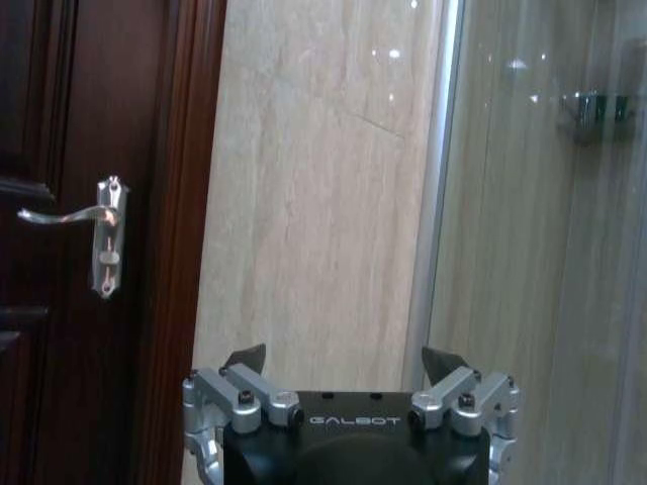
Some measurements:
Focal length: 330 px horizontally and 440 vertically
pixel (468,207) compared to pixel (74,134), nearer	pixel (74,134)
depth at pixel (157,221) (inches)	19.0
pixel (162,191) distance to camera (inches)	18.9
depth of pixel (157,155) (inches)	20.0
